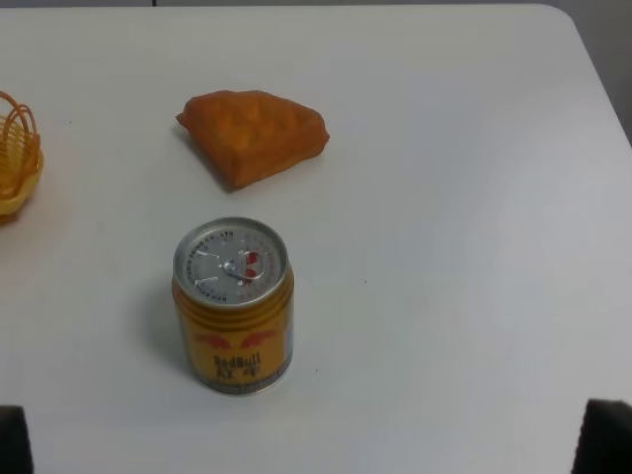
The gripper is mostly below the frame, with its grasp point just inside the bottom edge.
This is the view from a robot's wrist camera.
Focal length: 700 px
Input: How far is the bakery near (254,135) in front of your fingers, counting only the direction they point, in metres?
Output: Around 0.399 m to go.
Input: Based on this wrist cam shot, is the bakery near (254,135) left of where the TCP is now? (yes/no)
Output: yes
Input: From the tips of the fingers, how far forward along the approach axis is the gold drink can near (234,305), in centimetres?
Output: Looks like 21.5 cm.
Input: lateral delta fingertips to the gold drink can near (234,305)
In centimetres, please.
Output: 2.6 cm left, roughly.
